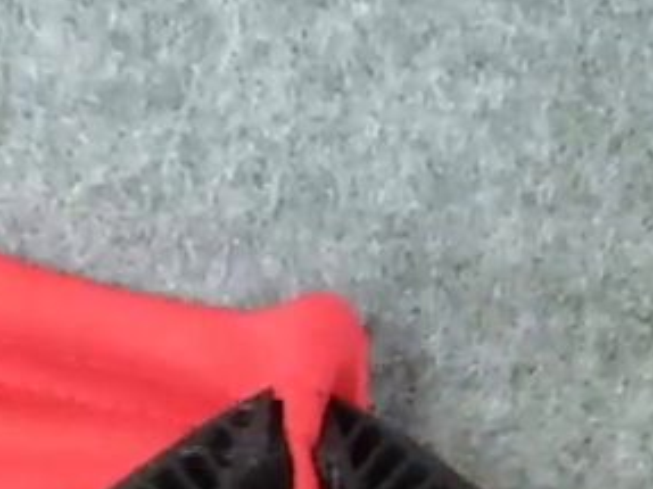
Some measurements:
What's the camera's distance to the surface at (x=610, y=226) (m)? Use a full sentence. The distance between the lens and the surface at (x=610, y=226) is 0.135 metres.
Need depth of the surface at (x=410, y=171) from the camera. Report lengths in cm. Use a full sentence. The estimated depth of the surface at (x=410, y=171) from the camera is 13.3 centimetres.
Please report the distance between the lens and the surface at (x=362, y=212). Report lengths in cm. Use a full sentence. Seen from the camera, the surface at (x=362, y=212) lies at a depth of 13.3 centimetres.
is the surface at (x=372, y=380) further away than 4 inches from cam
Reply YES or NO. YES
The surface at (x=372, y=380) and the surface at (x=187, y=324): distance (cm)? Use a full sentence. In the real scene, the surface at (x=372, y=380) and the surface at (x=187, y=324) are separated by 2.5 centimetres, point to point.
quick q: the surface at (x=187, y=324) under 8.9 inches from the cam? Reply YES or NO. YES
